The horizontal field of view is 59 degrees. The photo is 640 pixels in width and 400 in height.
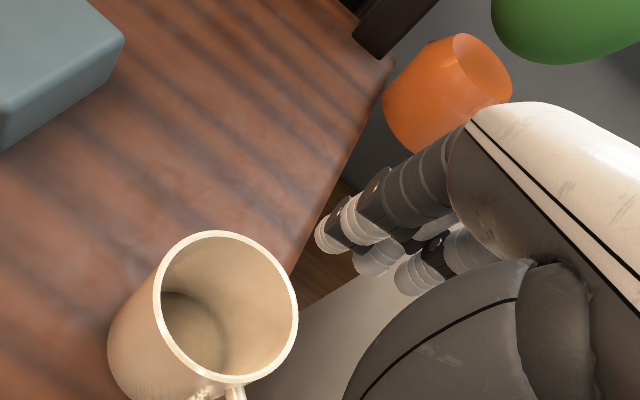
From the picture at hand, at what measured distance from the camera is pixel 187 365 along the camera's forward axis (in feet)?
0.954

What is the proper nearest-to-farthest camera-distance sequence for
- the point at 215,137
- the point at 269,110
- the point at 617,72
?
the point at 215,137, the point at 269,110, the point at 617,72

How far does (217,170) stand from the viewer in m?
0.485

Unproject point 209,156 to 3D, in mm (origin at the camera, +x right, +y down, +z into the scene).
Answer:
(-95, -37, 487)

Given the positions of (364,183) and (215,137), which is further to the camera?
(364,183)

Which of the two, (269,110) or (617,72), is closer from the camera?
(269,110)

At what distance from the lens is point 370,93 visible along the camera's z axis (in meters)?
0.667

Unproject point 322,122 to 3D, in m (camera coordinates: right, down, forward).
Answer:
(0.003, -0.081, 0.592)

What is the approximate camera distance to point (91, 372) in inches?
13.93

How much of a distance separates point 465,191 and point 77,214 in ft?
1.066

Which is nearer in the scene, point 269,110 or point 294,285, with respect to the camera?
point 269,110

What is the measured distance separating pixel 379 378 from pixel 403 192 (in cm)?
10.1

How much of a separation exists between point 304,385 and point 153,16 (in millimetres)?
563

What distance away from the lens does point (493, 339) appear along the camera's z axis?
9.8cm

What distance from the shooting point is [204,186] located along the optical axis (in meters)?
0.469

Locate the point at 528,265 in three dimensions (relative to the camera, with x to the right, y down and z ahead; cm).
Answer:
(4.0, 1.2, 10.8)

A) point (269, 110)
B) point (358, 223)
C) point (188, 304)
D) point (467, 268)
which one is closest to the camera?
point (358, 223)

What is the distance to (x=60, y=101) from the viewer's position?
40.1 cm

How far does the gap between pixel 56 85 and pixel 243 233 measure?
0.178 m

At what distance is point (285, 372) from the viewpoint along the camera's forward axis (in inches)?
37.15

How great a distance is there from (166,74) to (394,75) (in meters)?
0.985

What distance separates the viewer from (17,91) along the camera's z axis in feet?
1.144
